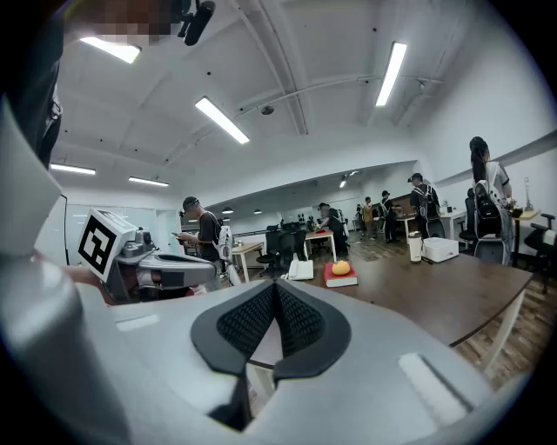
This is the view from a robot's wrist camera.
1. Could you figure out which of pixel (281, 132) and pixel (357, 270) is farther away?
Pixel (281, 132)
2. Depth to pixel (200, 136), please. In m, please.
~2.75 metres
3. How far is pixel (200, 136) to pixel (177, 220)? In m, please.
~3.23 metres
